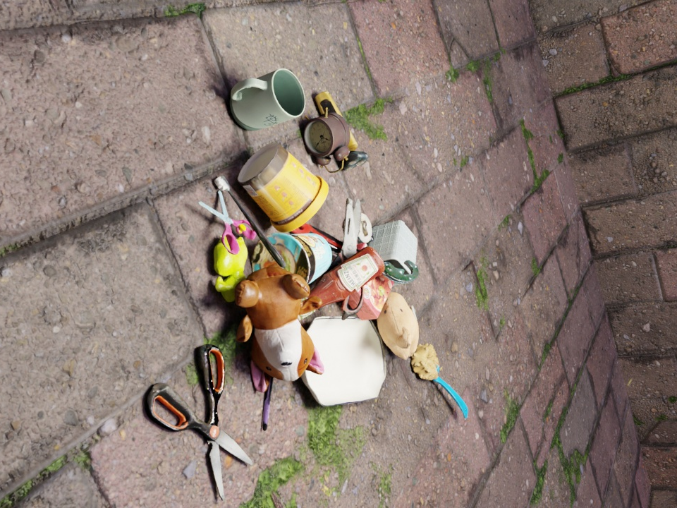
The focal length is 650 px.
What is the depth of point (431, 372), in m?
1.497
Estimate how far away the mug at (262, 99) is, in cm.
107.9
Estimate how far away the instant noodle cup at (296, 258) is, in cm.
110.9
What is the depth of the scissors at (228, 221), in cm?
101.2
